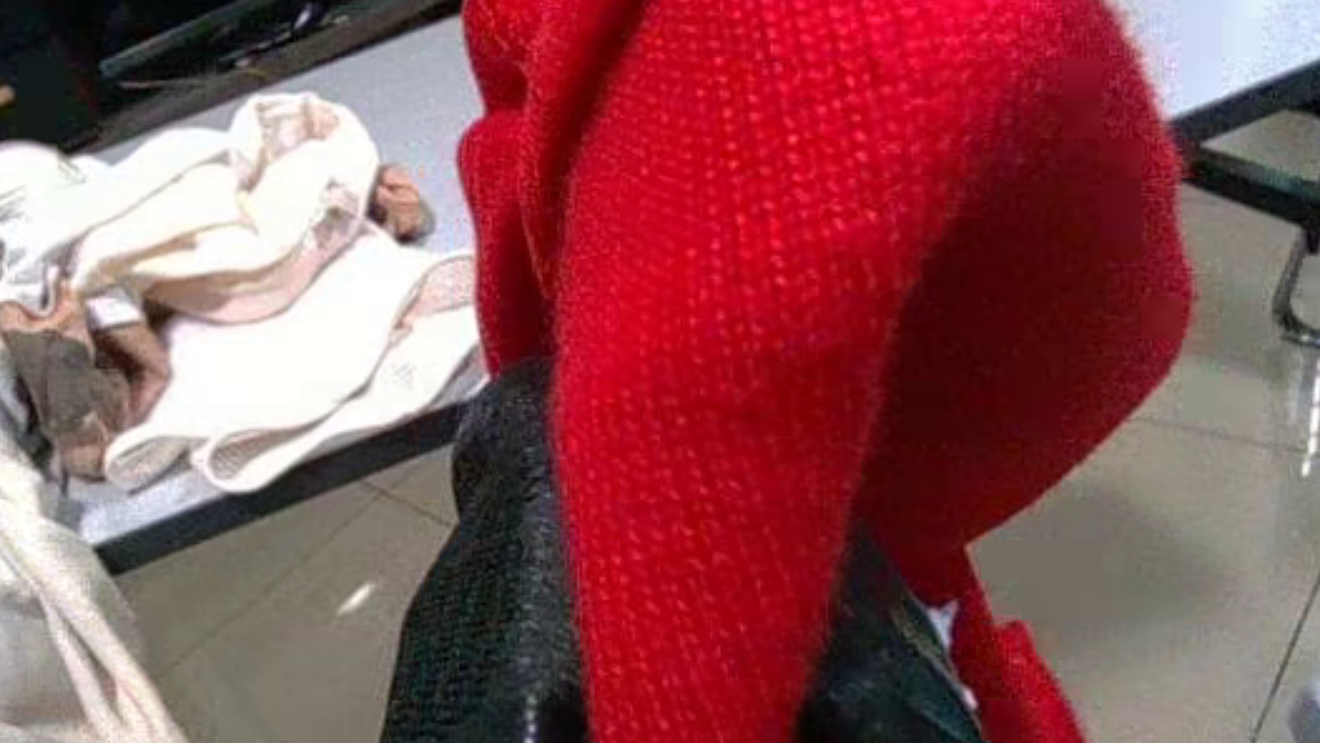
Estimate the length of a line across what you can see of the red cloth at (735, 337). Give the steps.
True size ≈ 6.4 cm
Endpoints: (485, 337), (1180, 337)
Size in pixels = 1180 - 485 = 695 px
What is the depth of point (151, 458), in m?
0.387
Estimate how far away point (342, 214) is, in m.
0.479
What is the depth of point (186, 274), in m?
0.437
